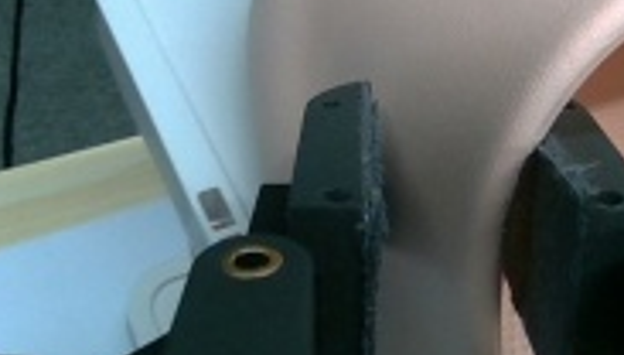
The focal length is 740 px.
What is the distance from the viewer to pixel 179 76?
169mm

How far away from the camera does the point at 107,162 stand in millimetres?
385

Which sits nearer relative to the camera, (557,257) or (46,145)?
(557,257)

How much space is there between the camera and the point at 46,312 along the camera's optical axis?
0.31m

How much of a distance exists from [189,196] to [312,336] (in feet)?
0.29

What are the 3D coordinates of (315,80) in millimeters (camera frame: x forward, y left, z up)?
(139, -1, 19)

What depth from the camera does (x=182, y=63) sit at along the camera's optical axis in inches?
6.77

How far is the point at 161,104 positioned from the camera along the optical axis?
0.535 ft

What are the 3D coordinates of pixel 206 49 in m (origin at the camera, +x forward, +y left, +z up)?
(0.177, 0.025, 0.031)

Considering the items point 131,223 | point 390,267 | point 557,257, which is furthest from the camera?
point 131,223

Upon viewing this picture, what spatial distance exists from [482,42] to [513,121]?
13 millimetres

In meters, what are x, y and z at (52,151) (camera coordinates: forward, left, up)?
(1.218, 0.411, 0.044)

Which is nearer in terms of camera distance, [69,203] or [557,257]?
[557,257]

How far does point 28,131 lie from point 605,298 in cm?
126.3

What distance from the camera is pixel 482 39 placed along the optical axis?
9.2 cm

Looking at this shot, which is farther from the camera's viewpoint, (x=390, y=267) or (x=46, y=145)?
(x=46, y=145)

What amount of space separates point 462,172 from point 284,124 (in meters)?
0.06

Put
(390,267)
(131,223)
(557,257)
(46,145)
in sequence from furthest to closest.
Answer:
(46,145)
(131,223)
(390,267)
(557,257)

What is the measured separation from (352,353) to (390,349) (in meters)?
0.02

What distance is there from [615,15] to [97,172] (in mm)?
331

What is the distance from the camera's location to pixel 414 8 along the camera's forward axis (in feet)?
0.37

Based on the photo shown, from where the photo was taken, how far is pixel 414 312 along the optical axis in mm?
98

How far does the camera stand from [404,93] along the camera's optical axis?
10.5 cm
